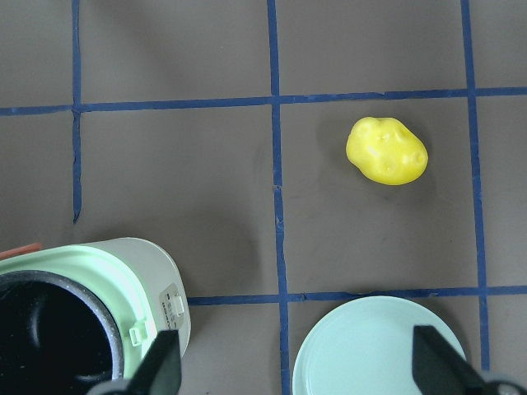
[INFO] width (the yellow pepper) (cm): 9.1
